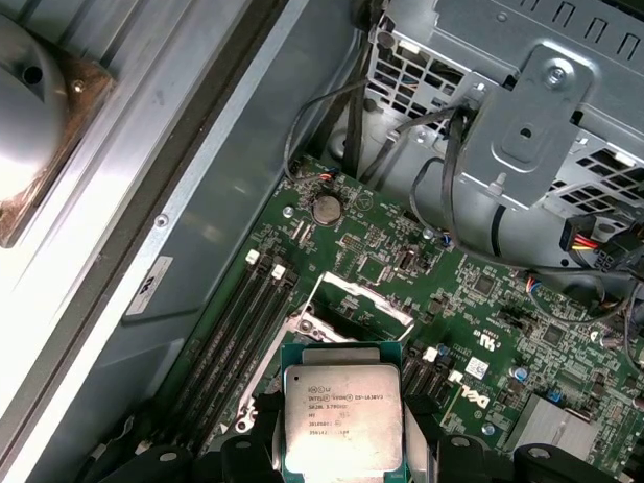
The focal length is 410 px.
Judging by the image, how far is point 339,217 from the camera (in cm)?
29.4

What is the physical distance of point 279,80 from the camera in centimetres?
20.2

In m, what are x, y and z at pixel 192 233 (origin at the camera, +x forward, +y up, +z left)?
(0.200, 0.004, 0.063)

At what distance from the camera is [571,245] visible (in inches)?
10.22

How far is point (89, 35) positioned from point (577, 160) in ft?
1.228

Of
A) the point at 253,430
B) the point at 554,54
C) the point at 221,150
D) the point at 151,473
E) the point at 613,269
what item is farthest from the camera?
the point at 613,269

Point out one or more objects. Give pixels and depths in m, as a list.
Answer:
- cpu (342, 421): 0.145 m
- silver drive cage (527, 119): 0.217 m

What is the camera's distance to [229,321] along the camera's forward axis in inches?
11.40

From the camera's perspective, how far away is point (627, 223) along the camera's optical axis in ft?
0.872

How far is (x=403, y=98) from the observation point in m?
0.290

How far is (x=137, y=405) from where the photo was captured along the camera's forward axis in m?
0.279

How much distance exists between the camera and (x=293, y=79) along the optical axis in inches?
8.72

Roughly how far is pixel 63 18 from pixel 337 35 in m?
0.241

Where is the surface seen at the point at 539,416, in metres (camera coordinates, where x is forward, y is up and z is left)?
(0.273, -0.118, -0.145)

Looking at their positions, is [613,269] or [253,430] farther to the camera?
[613,269]

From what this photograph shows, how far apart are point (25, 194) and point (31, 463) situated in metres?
0.249

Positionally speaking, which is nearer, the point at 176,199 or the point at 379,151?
the point at 176,199

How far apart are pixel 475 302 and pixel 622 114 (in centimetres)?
14.1
